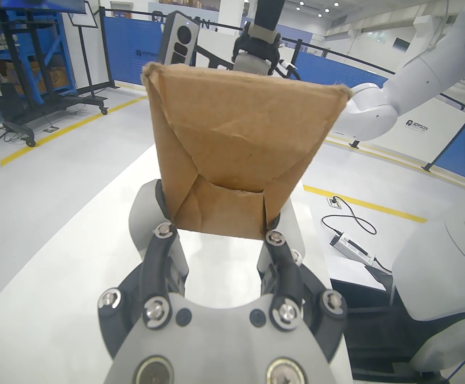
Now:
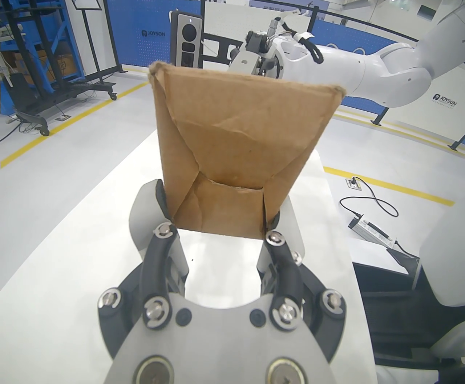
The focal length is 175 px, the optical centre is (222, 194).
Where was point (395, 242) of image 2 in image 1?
[374, 259]
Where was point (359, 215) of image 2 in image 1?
[339, 233]
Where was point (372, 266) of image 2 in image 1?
[351, 282]
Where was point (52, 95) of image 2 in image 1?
[41, 106]
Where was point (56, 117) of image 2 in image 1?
[44, 128]
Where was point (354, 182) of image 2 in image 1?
[334, 201]
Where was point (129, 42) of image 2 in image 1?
[123, 60]
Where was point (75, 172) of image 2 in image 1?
[60, 185]
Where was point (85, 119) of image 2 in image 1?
[73, 132]
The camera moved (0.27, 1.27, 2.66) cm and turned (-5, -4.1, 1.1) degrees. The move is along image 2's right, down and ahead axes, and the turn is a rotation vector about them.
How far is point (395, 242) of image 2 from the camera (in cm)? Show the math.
Match in image 1: (374, 259)
Lens distortion: too large to triangulate
Estimated depth ≈ 108.1 cm
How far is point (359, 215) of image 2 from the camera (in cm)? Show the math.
Match in image 1: (339, 233)
Lens distortion: too large to triangulate
Estimated depth ≈ 120.4 cm
